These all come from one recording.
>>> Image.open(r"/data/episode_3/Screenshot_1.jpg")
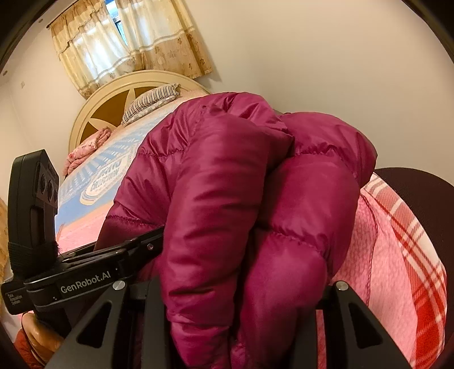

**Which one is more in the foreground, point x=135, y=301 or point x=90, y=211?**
Point x=135, y=301 is nearer.

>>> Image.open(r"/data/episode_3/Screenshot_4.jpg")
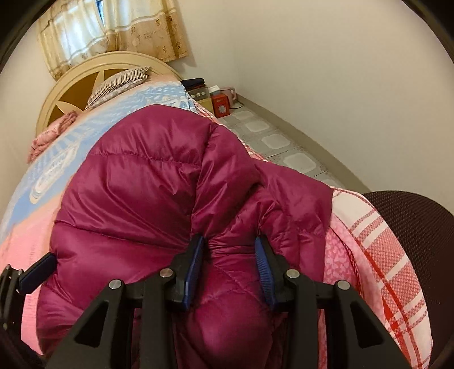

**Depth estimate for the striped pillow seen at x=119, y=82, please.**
About 97.5cm.

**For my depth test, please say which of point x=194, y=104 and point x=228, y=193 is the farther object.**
It would be point x=194, y=104.

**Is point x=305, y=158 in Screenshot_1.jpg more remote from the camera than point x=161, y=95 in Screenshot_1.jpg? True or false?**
False.

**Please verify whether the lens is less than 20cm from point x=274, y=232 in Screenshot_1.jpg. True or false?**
True.

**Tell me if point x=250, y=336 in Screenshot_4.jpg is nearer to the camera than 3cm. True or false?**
False.

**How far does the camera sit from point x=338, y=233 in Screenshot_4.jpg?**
Maybe 12.2cm.

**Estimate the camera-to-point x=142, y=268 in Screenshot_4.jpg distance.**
Depth: 9.4cm.

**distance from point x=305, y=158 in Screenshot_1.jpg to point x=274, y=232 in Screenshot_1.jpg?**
Best guess: 4.2cm.

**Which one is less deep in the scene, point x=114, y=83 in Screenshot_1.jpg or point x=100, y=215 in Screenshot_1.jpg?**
point x=100, y=215 in Screenshot_1.jpg

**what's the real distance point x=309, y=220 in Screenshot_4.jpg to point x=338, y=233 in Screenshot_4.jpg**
roughly 3.3cm

